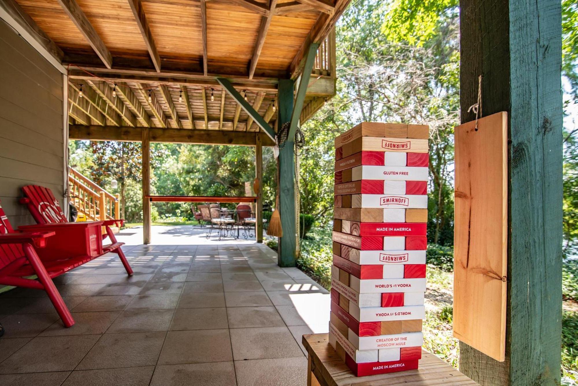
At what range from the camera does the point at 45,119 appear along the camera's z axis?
383 centimetres

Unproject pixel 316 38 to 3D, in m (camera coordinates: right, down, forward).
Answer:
(0.31, -1.72, 3.54)

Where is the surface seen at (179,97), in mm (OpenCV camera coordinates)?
(-2063, -1794, 5973)

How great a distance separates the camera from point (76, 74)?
173 inches

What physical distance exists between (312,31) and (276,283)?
2.91 metres

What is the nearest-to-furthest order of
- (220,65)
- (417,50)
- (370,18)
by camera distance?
(220,65)
(417,50)
(370,18)

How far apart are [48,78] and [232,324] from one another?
377cm

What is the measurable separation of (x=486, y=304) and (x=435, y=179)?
28.1ft

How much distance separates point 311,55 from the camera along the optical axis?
3676 millimetres

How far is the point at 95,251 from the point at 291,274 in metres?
2.24

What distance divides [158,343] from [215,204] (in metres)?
9.19

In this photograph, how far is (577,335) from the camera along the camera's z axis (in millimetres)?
2633

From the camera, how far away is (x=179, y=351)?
1.92m

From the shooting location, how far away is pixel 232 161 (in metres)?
14.2

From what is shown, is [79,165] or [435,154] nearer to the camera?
[435,154]

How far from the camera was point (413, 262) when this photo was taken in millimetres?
943

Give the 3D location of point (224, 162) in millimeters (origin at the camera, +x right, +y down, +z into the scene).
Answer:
(-2977, -1419, 14570)

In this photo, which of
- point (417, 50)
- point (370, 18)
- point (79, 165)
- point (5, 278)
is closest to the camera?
point (5, 278)

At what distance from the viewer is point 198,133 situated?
756 cm

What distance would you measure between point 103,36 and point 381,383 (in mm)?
4438

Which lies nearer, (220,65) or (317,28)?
(317,28)

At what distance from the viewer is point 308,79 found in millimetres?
3814
